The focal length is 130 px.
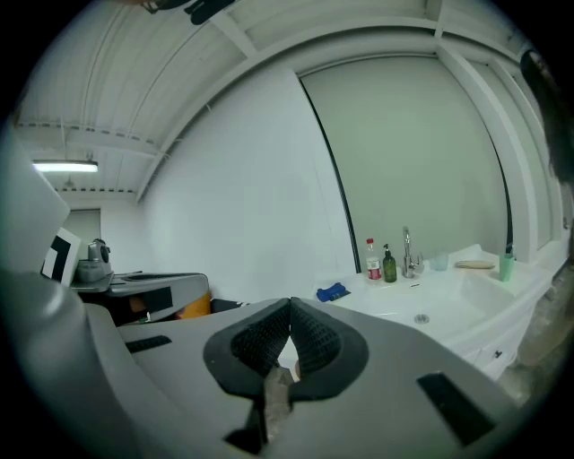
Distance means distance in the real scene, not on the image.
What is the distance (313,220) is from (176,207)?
5.770 ft

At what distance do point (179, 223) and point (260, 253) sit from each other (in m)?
1.277

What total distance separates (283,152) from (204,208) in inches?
35.67

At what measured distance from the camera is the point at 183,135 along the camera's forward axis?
1410 millimetres

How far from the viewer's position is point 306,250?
81.3cm

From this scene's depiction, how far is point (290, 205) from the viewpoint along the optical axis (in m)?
0.839

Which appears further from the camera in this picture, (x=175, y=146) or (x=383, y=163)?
(x=175, y=146)

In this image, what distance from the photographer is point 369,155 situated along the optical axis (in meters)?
0.808

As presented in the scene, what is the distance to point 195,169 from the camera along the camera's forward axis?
1.252m

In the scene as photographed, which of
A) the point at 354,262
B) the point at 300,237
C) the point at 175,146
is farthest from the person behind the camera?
the point at 175,146

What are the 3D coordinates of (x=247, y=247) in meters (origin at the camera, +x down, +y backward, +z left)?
(0.133, -0.990, 0.311)

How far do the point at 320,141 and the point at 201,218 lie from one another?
124.4 centimetres

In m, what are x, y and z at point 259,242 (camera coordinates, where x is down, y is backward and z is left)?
(0.087, -0.942, 0.204)

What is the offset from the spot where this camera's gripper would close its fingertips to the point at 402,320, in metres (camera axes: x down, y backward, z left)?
(0.265, -0.232, -0.407)

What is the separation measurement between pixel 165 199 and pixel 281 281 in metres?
2.128

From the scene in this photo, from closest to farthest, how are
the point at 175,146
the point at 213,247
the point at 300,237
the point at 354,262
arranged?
the point at 354,262 < the point at 300,237 < the point at 213,247 < the point at 175,146

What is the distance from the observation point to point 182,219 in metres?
1.389

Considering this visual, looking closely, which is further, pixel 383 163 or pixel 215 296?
pixel 215 296

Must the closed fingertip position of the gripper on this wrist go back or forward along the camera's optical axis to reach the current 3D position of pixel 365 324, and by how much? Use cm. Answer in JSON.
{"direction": "back", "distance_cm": 4.6}

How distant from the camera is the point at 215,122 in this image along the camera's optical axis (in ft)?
3.663

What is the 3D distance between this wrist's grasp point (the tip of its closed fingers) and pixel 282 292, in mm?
877

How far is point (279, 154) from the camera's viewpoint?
849 millimetres

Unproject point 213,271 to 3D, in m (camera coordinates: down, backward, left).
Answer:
(0.396, -1.184, 0.729)

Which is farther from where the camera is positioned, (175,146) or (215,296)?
(175,146)

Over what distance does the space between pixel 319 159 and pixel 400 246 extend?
2.617 feet

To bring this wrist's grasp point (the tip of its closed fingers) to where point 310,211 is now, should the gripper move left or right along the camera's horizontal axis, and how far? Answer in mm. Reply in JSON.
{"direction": "right", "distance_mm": 139}

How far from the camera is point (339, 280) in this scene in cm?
72.8
